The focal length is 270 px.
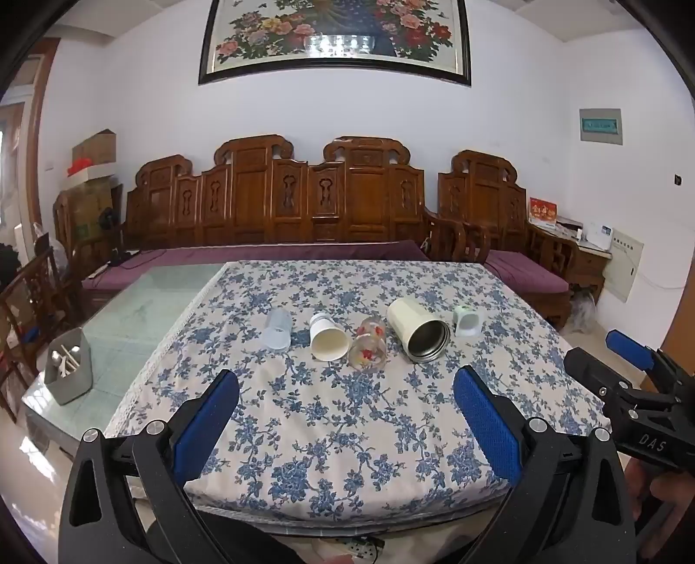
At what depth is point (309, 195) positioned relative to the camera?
1486mm

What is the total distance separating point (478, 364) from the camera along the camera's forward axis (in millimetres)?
467

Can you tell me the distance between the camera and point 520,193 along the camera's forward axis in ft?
4.855

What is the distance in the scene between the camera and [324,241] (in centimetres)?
154.5

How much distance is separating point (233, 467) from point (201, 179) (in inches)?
66.80

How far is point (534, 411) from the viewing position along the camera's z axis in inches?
13.57

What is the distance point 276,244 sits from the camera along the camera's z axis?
1.535 meters

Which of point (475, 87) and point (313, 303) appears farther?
point (475, 87)

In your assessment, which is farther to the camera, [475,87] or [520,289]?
[475,87]

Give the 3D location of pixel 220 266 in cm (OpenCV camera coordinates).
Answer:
(-45.8, -10.2, 88.7)

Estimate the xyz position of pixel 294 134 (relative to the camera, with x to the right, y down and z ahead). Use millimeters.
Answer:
(-321, -979, 1395)

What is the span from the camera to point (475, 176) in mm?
1459

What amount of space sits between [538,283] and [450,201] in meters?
0.757

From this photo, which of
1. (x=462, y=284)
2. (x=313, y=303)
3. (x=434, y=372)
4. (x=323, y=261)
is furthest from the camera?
(x=323, y=261)

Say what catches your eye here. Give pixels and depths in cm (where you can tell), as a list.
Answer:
- white paper cup (328,339): 46.8 cm
- small pale green cup (467,321): 54.1 cm
- bare glass tabletop (139,304)
- carved wooden sofa (278,204): 148.9 cm
- floral tablecloth (348,425): 35.3 cm
- frosted blue cup (278,329): 48.5 cm

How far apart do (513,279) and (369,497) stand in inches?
45.67

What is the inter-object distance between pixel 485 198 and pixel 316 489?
177.9 centimetres

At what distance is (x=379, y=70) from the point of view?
1.224 metres
